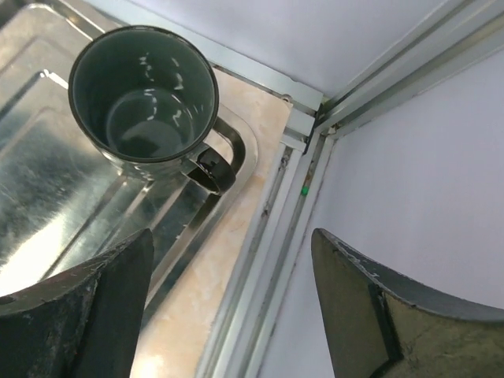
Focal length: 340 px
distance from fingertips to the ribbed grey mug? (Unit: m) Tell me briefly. My estimate: 0.172 m.
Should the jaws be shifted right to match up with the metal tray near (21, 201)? no
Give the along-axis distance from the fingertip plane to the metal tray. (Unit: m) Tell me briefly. The metal tray: 0.086 m.
